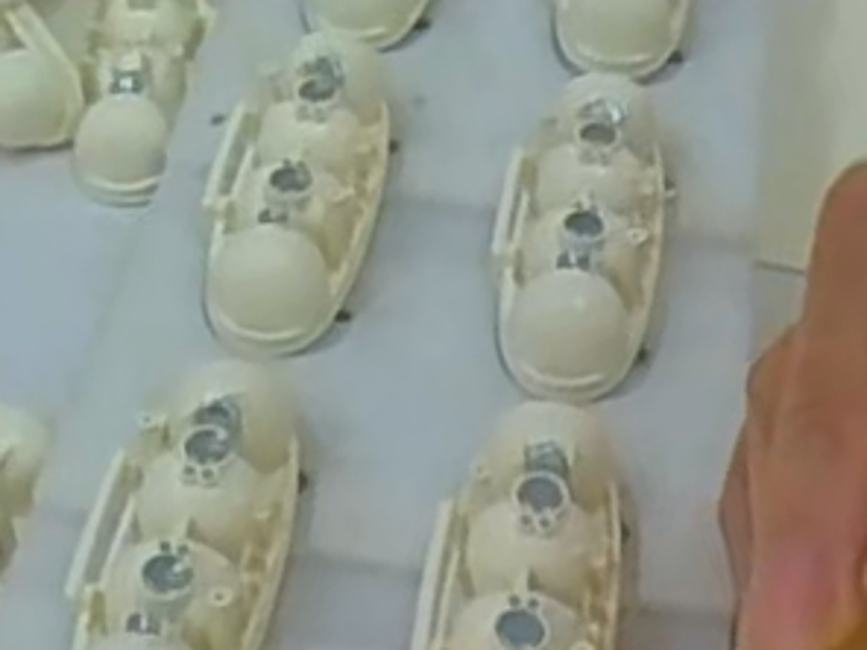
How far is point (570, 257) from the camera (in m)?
0.272
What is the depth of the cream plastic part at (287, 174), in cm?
28.4
